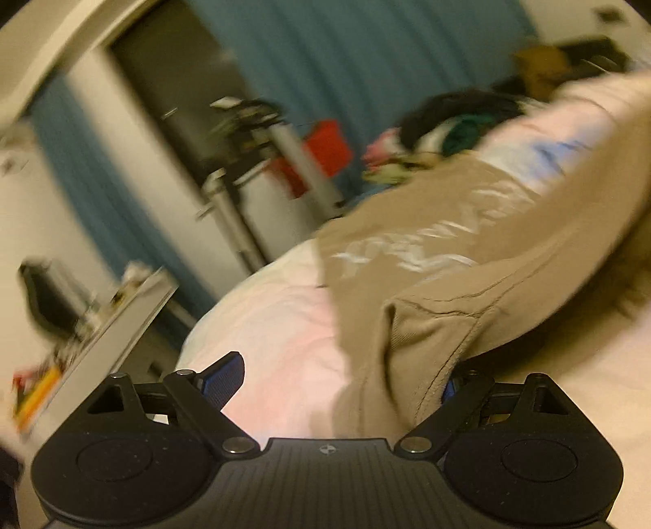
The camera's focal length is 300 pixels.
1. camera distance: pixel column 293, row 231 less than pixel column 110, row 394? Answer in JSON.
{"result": false}
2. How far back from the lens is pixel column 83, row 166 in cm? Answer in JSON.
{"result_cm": 143.2}
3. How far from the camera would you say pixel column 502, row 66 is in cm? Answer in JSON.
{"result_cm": 116.6}
